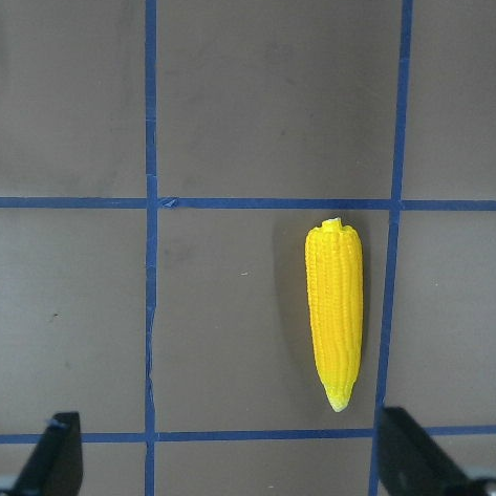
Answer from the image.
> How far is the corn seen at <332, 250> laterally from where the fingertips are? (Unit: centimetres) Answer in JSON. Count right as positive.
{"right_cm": 11.2}
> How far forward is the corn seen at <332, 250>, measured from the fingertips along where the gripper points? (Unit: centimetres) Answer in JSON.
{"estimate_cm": 27.6}
